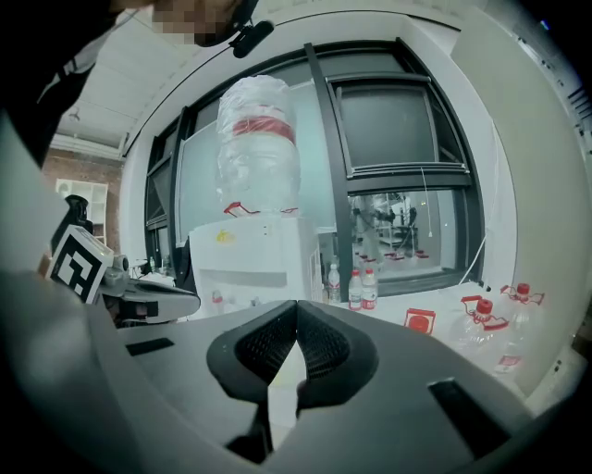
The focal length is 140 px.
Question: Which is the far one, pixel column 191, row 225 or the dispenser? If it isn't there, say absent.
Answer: pixel column 191, row 225

